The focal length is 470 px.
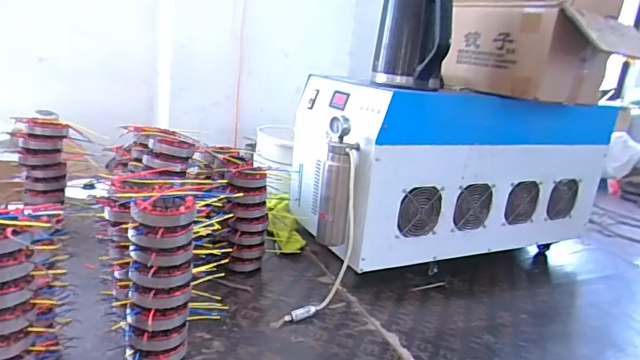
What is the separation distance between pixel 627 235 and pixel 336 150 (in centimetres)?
119.0

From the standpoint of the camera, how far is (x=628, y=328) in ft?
3.323

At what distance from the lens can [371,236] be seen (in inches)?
37.76

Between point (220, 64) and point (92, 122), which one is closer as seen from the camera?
point (220, 64)

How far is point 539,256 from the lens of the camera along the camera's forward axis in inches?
52.76

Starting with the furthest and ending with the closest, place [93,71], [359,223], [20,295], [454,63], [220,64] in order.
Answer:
[93,71] > [220,64] > [454,63] > [359,223] > [20,295]

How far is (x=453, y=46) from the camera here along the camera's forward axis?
110.1 cm

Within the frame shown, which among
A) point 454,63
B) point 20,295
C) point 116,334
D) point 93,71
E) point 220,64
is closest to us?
point 20,295

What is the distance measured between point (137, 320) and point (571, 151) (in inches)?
41.65

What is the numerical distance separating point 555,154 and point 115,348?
103.6cm

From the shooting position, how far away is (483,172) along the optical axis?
1.064m

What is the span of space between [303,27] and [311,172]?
694mm

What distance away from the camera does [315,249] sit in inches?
44.69

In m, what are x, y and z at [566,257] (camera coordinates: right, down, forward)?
(0.717, 0.227, 1.364)

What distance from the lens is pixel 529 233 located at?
118.0 cm

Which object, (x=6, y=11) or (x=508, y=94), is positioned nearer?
(x=508, y=94)

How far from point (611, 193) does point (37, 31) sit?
240.3 cm

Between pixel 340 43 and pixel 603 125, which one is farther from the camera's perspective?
pixel 340 43

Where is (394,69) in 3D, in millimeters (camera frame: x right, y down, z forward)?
(157, -233, 985)

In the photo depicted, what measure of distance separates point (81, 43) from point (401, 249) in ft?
5.092

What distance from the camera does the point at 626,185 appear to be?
1948 mm

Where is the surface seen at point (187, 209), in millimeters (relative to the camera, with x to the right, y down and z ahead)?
(-185, 41, 655)

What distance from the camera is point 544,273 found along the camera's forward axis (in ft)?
4.125
